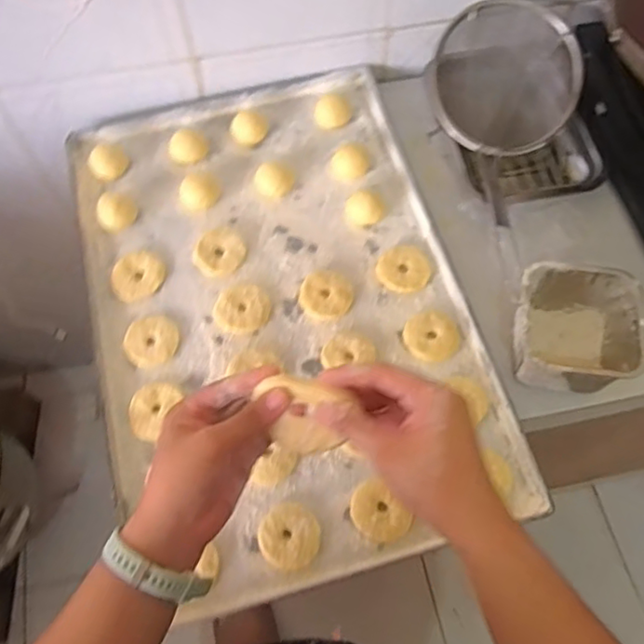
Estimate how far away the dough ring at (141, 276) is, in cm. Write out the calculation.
Endpoints: (110, 276), (165, 276)
Physical span ~ 6.5 cm
Apparent span = 165 - 110 = 55 px
Focal length ~ 620 px
Distance = focal length * physical span / apparent span = 620 * 6.5 / 55 = 73.3 cm
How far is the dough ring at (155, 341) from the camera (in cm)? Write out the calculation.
Endpoints: (122, 341), (180, 341)
Physical span ~ 6.4 cm
Apparent span = 180 - 122 = 58 px
Distance = focal length * physical span / apparent span = 620 * 6.4 / 58 = 68.4 cm
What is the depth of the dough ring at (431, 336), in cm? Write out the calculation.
Endpoints: (401, 336), (461, 336)
Physical span ~ 6.5 cm
Apparent span = 461 - 401 = 60 px
Distance = focal length * physical span / apparent span = 620 * 6.5 / 60 = 67.2 cm
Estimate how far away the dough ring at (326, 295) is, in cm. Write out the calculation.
Endpoints: (298, 295), (354, 295)
Physical span ~ 6.4 cm
Apparent span = 354 - 298 = 56 px
Distance = focal length * physical span / apparent span = 620 * 6.4 / 56 = 70.9 cm
